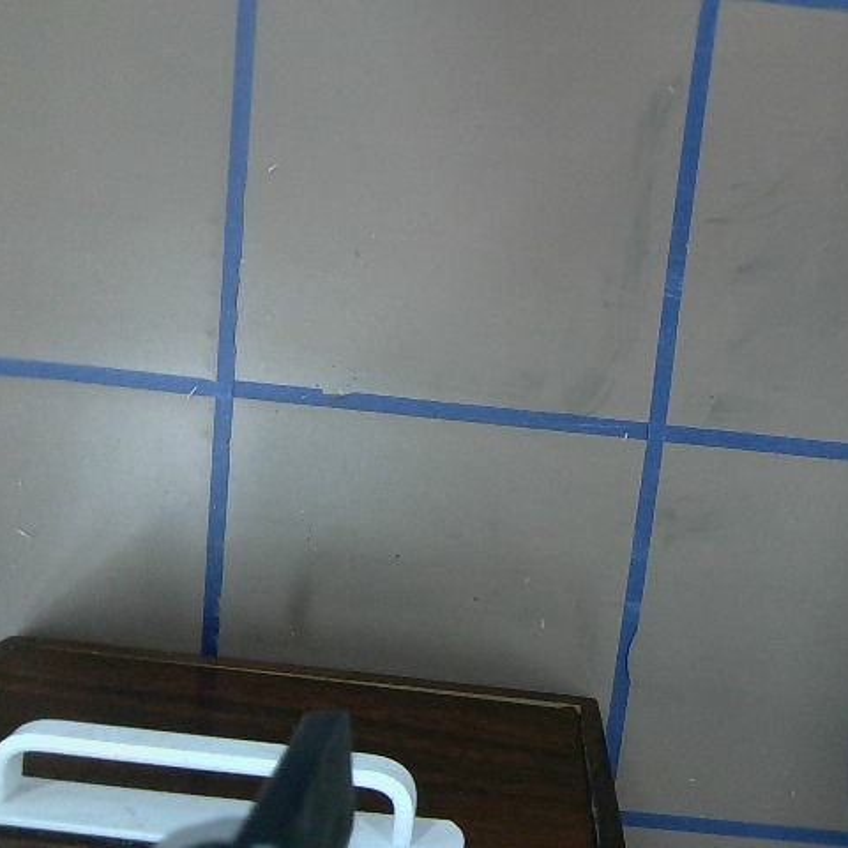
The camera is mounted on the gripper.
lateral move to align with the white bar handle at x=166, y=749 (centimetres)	left: 15.6
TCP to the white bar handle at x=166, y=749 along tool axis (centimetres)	15.2
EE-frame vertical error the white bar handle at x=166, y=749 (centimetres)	down: 8.3
